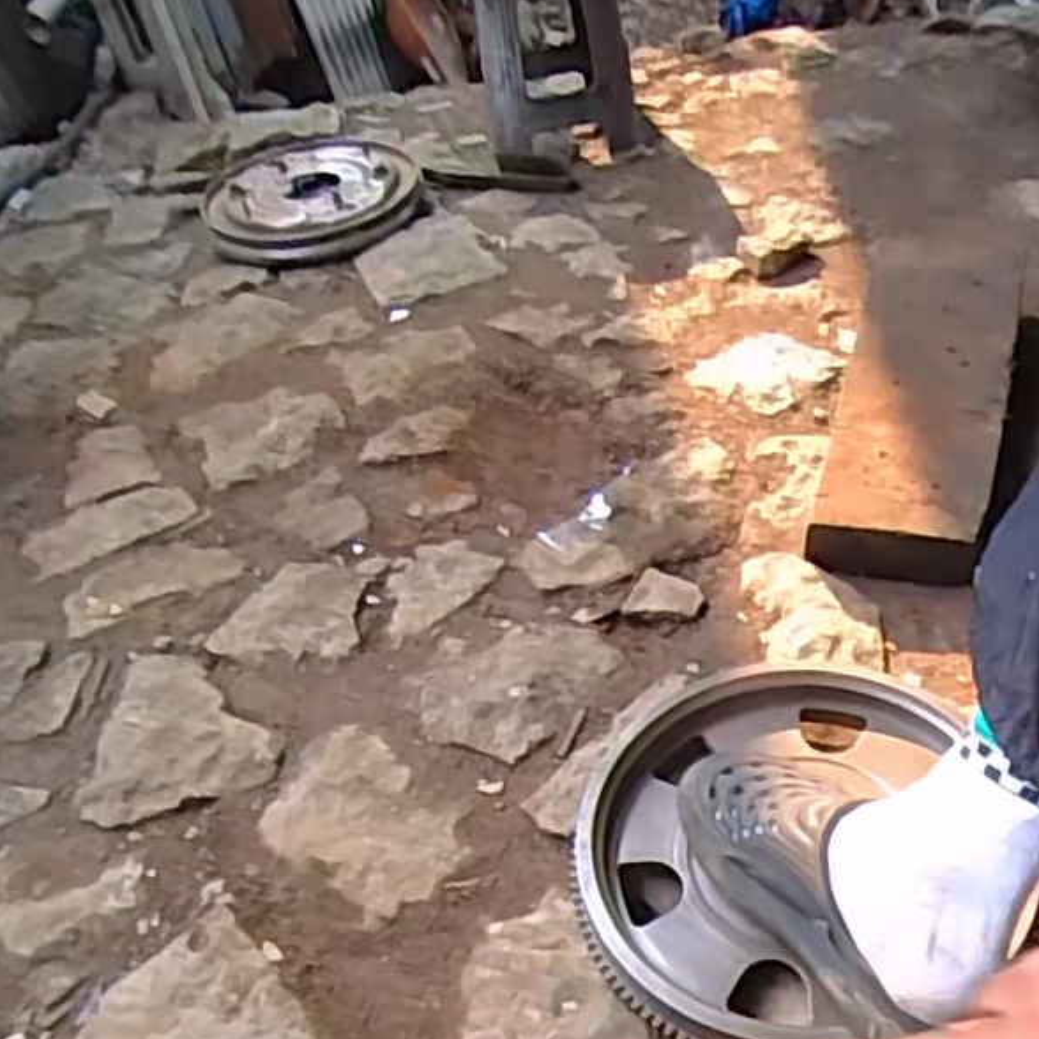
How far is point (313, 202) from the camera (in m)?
1.58
